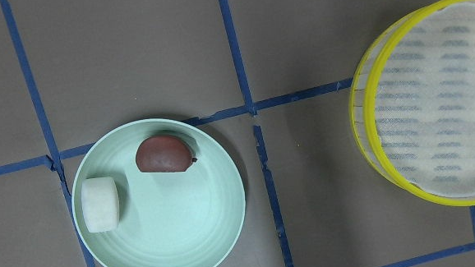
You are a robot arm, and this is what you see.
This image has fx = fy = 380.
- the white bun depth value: 16.9 inches.
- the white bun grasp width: 1.7 inches.
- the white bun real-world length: 2.5 inches.
